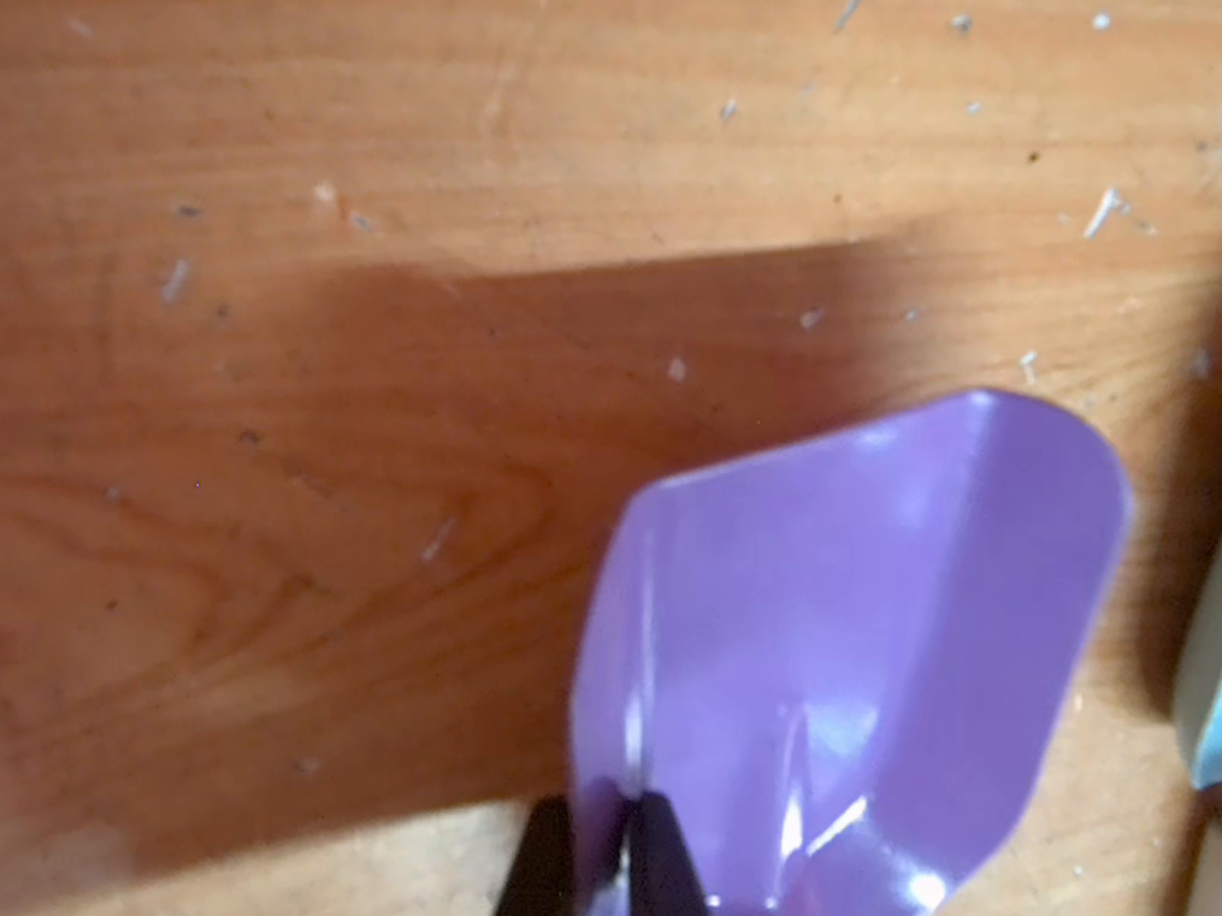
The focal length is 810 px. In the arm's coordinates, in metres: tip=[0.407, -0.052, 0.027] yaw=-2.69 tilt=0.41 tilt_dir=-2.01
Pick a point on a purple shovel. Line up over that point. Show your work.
Purple shovel: pixel (848, 632)
Going straight down, the gripper lands at: (595, 835)
Offset right in the picture ≈ 0.037 m
Offset up in the picture ≈ 0.015 m
Picture right, in the arm's axes = (cos(yaw), sin(yaw)) = (cos(-2.69), sin(-2.69)) = (-0.900, -0.436)
Picture up, in the arm's axes = (-sin(yaw), cos(yaw)) = (0.436, -0.900)
Move = offset right × picture right + offset up × picture up = 0.037 × (-0.900, -0.436) + 0.015 × (0.436, -0.900) = (-0.027, -0.030) m
New position = tip + move = (0.407, -0.052) + (-0.027, -0.030) = (0.380, -0.082) m
Distance to move = √((-0.027)² + (-0.030)²) = 0.040 m
Already lined up (within 0.02 m)? 0.040 ≥ 0.02, so no
